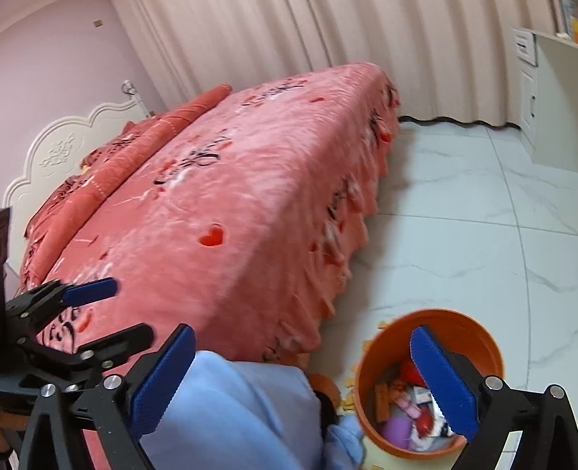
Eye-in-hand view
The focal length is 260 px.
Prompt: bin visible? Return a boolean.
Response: true

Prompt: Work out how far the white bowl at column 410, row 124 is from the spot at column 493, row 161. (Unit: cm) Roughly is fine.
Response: I can't see the white bowl here.

